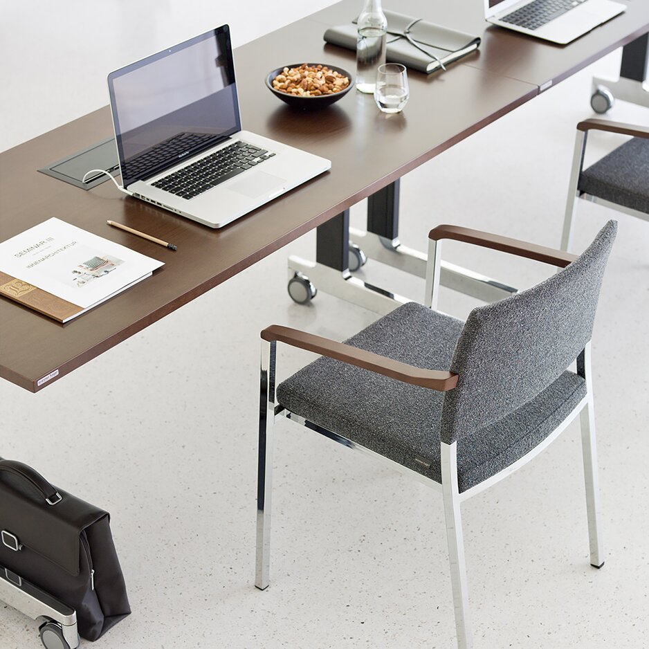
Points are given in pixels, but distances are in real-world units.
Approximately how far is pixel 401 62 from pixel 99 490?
4.29ft

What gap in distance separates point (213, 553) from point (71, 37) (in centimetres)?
343

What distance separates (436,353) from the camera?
2.13 meters

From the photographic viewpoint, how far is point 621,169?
2826 millimetres

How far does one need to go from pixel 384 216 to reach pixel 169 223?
1.18 metres

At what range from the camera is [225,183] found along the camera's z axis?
2137 mm

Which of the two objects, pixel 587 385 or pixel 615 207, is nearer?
pixel 587 385

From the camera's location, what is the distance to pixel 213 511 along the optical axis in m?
2.43

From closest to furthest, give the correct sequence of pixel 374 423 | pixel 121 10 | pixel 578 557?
pixel 374 423 → pixel 578 557 → pixel 121 10

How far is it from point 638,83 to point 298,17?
1909mm

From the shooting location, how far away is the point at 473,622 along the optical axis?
7.06ft

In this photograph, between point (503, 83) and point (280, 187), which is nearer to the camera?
point (280, 187)

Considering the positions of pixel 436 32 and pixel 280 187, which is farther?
pixel 436 32

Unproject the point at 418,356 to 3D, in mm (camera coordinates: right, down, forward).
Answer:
(192, 65, 2119)

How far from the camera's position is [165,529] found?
2381 mm

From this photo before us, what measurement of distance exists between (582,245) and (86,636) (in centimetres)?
206

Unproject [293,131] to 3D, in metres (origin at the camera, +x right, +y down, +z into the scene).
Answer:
(-0.07, -0.44, 2.38)

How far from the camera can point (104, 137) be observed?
2375mm

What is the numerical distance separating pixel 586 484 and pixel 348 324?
104 cm

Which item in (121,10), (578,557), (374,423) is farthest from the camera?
(121,10)

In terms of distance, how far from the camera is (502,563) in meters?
2.29

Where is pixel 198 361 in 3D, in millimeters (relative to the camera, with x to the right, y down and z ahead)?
(-353, 103, 2912)

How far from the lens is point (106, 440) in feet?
8.63
